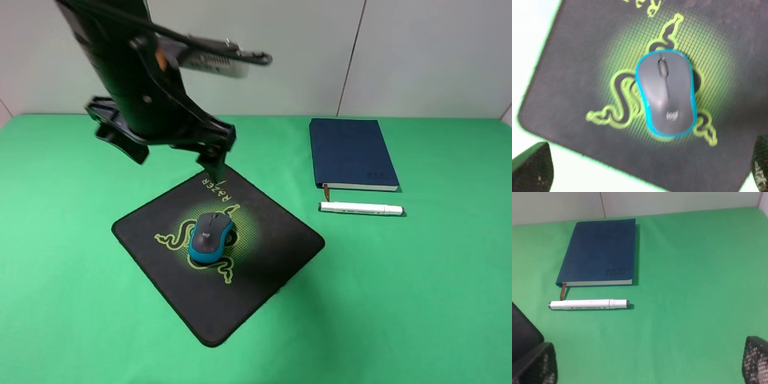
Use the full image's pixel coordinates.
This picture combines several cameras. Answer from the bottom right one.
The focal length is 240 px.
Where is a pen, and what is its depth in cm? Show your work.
Position in the image: (588, 304)
Opposite edges: (548, 305), (629, 303)
Apparent span = √((629 - 548)² + (305 - 303)²) = 81 px
True span ≈ 15.2 cm
Depth = focal length · true span / apparent span = 240 · 15.2 / 81 = 45.0 cm
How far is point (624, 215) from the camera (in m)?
0.676
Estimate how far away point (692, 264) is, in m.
0.522
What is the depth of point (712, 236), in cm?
58.3
